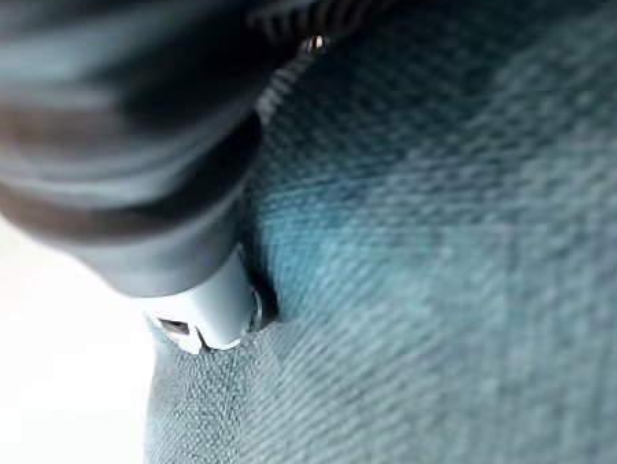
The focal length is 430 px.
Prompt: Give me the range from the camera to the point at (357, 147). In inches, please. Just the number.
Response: 3.3

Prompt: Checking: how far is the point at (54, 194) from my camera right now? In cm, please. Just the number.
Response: 6.0

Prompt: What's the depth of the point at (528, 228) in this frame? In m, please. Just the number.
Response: 0.065

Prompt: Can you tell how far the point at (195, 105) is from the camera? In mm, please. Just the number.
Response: 60

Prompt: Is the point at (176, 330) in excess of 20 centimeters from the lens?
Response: no

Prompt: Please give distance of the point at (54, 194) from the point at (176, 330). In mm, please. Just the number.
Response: 45

